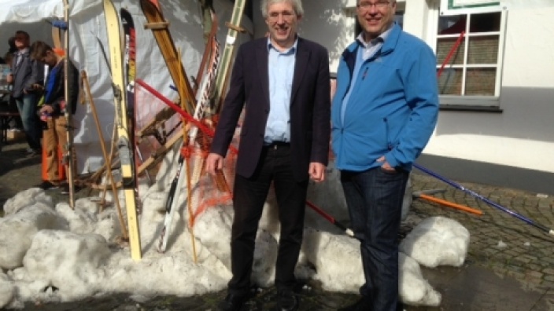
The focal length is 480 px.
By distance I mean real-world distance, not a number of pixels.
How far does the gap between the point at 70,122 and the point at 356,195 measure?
12.2 feet

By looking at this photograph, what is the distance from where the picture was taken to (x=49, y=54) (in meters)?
6.39

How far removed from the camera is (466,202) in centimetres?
574

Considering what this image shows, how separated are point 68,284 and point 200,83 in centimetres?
218

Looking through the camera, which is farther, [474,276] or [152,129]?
[152,129]

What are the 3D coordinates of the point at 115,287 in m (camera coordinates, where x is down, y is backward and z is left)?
(0.92, -3.37, 1.13)

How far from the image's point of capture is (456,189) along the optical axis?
628cm

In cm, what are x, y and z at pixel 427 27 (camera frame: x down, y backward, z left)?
(-199, -752, -234)

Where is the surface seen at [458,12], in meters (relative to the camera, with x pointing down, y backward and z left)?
(-1.61, -5.44, -2.04)

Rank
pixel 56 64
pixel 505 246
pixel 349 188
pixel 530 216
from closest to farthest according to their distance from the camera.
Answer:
pixel 349 188 → pixel 505 246 → pixel 530 216 → pixel 56 64

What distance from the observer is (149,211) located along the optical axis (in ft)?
13.3

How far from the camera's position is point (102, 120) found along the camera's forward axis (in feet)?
24.2

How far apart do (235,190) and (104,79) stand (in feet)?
16.7

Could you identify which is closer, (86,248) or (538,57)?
(86,248)

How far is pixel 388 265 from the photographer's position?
2.68m

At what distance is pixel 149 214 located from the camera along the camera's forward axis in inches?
160

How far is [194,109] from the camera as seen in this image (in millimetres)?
3926

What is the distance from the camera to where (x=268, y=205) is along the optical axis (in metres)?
3.84

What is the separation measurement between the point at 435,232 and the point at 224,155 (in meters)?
1.97

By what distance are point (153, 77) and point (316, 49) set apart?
18.3ft

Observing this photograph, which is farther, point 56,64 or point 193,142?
point 56,64

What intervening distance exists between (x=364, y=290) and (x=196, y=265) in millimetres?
1232

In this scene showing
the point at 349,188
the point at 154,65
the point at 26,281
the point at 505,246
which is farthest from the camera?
the point at 154,65
